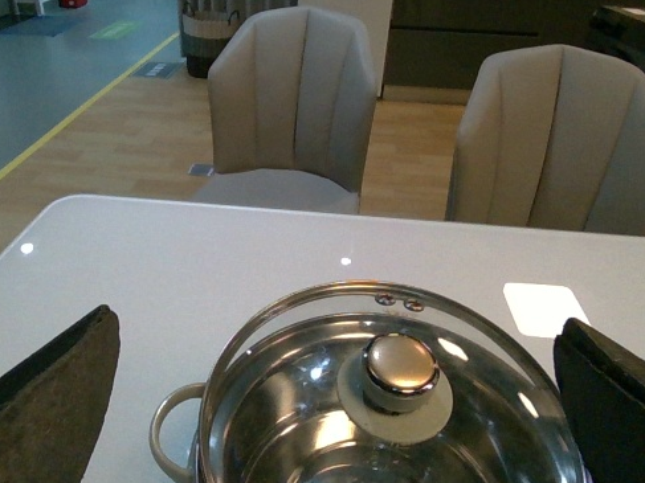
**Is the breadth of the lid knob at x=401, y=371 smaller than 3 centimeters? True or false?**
False

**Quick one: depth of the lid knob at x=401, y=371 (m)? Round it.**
Maybe 0.30 meters.

